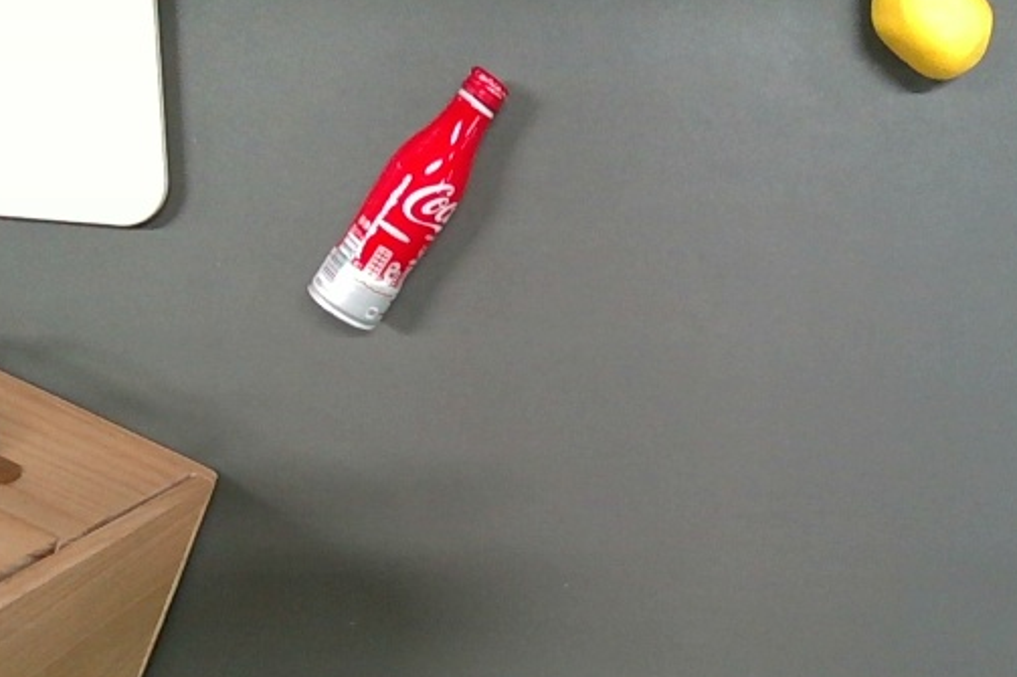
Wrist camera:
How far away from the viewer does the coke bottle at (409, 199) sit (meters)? 0.501 m
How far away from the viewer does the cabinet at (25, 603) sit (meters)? 0.407 m
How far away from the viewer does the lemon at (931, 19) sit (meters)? 0.471 m
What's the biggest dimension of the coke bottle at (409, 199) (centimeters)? 18.8 cm
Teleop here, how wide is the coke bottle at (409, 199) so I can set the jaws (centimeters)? 5.2 cm
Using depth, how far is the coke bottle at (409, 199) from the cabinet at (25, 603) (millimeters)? 318 mm
